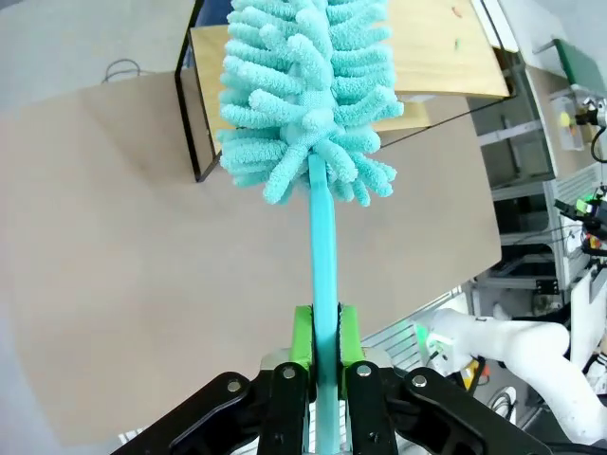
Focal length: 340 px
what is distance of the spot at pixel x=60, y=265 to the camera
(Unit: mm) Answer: about 461 millimeters
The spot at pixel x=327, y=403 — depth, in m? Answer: about 0.128 meters
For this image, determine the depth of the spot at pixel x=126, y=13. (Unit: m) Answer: about 1.266 meters
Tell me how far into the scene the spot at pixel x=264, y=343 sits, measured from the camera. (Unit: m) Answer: about 0.606 meters
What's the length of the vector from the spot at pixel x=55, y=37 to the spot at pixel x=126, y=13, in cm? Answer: about 37.0 centimeters
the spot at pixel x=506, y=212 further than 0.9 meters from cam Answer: yes
